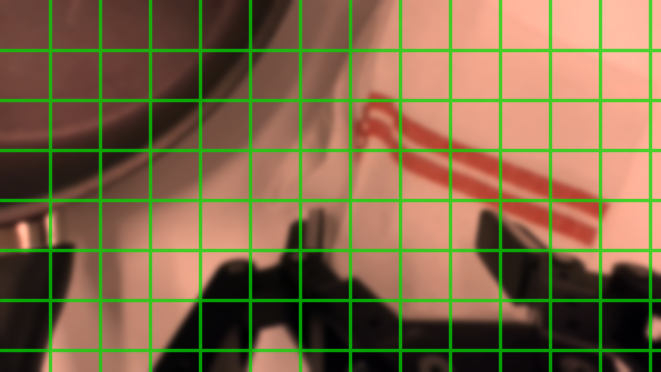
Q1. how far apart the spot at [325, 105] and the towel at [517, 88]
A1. 10.6 centimeters

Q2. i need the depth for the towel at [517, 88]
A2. 20.8 centimeters

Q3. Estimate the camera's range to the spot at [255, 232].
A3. 21.0 centimeters

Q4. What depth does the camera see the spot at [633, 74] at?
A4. 21.4 centimeters

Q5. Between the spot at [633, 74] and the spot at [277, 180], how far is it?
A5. 20.9 centimeters

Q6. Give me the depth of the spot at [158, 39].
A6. 20.4 centimeters

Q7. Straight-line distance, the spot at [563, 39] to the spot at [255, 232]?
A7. 20.6 centimeters

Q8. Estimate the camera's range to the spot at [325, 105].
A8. 21.0 centimeters

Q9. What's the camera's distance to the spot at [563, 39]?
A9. 21.6 centimeters

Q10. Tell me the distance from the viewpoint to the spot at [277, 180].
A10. 21.0 centimeters

